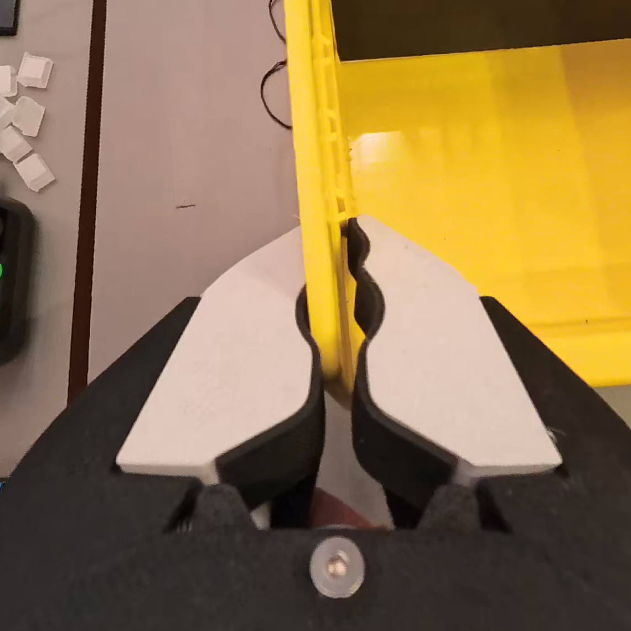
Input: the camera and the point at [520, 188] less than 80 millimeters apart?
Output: No
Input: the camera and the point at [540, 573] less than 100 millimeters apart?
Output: Yes
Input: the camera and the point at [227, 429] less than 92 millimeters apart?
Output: Yes
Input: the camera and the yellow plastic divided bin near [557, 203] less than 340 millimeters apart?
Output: Yes
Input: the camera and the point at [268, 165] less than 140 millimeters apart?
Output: No
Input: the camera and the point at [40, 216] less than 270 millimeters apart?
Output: Yes
